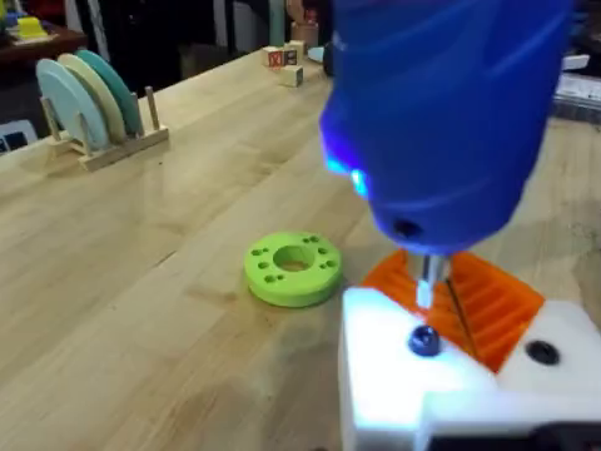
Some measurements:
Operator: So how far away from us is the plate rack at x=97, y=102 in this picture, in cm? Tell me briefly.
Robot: The plate rack at x=97, y=102 sits 54.7 cm from the camera.
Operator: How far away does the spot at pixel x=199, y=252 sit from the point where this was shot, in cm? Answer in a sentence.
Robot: Seen from the camera, the spot at pixel x=199, y=252 lies at a depth of 44.8 cm.
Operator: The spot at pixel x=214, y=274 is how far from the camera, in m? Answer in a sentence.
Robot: Relative to the camera, the spot at pixel x=214, y=274 sits at a depth of 0.421 m.
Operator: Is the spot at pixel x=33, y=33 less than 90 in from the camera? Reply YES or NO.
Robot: YES
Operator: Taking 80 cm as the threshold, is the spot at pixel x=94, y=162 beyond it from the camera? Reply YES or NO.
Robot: NO
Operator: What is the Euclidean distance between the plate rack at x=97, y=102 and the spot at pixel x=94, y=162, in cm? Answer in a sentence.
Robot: The spot at pixel x=94, y=162 lies at a distance from the plate rack at x=97, y=102 of about 7.2 cm.
